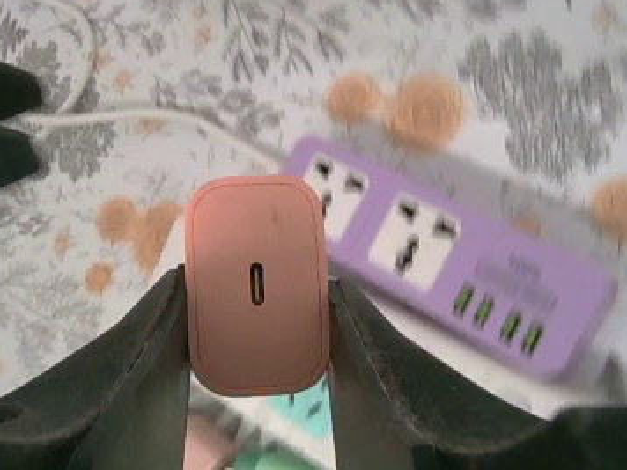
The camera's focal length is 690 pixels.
> In terms of distance to the camera, which is greater: the pink plug near (258, 284) or point (161, 124)? Reply in plain English.
Point (161, 124), it's more distant.
> Can you tell me which is farther away, point (90, 307) or point (439, 315)? Reply in plain English.
point (90, 307)
> How far away does point (457, 240) sit from the point where this was shot? A rough figure will do. Reply in plain English.
The depth is 303 millimetres.
